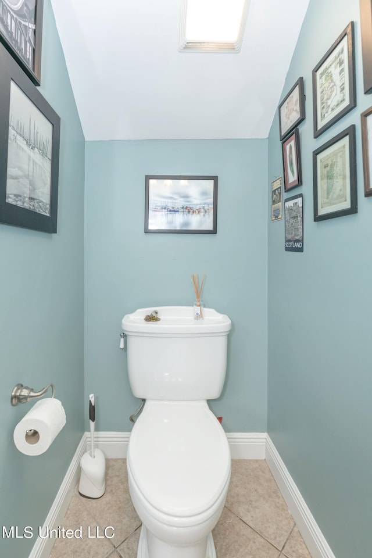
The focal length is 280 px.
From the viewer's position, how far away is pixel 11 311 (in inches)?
34.8

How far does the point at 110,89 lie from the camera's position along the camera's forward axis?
1392mm

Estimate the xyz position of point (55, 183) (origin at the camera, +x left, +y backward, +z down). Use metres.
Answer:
(0.52, -1.13, -0.38)

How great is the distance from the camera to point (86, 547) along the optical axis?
1.14 m

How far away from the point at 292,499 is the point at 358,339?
0.91 m

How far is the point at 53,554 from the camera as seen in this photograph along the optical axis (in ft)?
3.65

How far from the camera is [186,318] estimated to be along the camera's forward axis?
1.54 metres

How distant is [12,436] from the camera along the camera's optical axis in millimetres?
876

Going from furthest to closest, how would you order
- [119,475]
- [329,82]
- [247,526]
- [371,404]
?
1. [119,475]
2. [247,526]
3. [329,82]
4. [371,404]

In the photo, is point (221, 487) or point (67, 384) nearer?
point (221, 487)

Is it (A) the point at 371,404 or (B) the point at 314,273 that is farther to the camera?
(B) the point at 314,273

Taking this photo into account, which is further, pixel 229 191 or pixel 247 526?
pixel 229 191

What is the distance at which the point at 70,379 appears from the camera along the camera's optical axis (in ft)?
4.60

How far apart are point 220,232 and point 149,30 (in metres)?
0.95

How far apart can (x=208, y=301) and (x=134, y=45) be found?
4.14 feet

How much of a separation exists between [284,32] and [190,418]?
171cm

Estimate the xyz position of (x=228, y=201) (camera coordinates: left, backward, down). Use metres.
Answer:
(-0.24, -1.60, -0.44)

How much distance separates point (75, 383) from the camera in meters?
1.48

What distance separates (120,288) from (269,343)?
0.90 metres

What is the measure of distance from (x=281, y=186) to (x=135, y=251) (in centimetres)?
84

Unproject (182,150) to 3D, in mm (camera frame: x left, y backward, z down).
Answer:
(18, -1592, -719)

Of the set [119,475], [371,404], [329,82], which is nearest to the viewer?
[371,404]

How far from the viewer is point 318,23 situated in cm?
108
